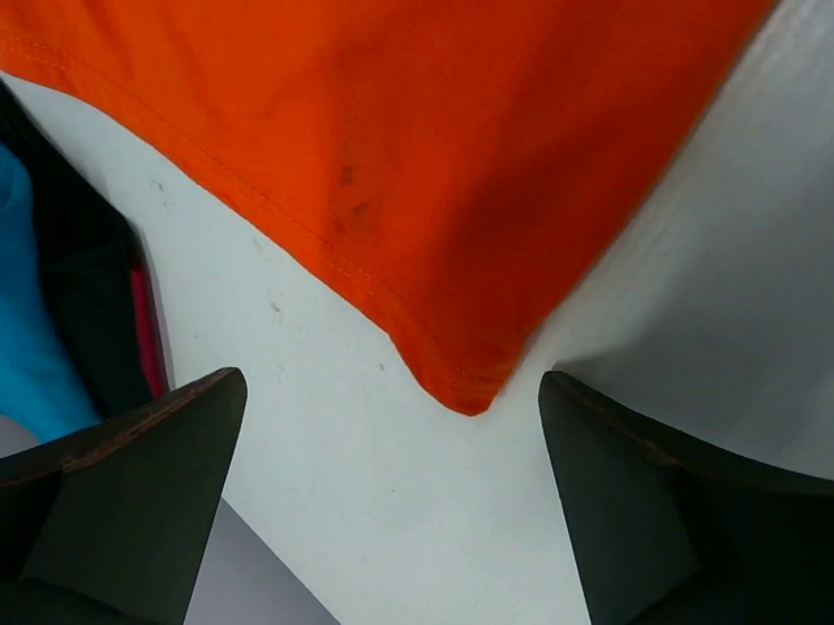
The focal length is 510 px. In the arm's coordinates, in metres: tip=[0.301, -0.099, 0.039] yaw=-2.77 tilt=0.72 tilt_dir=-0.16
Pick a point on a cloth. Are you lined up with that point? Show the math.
Cloth: at (447, 155)
Going straight down, the gripper lands at: (436, 345)
Error right in the image ≈ 0.002 m
Error up in the image ≈ 0.059 m
Image right, in the arm's axes = (cos(yaw), sin(yaw)) = (cos(-2.77), sin(-2.77)) = (-0.932, -0.363)
Image up, in the arm's axes = (-sin(yaw), cos(yaw)) = (0.363, -0.932)
Move = error right × image right + error up × image up = 0.002 × (-0.932, -0.363) + 0.059 × (0.363, -0.932) = (0.020, -0.056) m
Goal = tip + move = (0.301, -0.099) + (0.020, -0.056) = (0.321, -0.155) m
Distance to move = √(0.020² + (-0.056)²) = 0.059 m
Lined up (within 0.02 m)? 0.059 ≥ 0.02, so no
